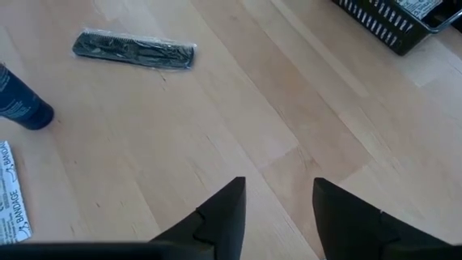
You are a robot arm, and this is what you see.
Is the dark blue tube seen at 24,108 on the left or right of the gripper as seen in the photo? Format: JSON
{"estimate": "left"}
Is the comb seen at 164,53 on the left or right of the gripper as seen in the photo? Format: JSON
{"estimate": "left"}
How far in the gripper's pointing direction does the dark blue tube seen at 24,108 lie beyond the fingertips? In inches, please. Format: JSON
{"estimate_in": 4.7}
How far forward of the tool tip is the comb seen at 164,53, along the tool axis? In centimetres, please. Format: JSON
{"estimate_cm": 19.6}
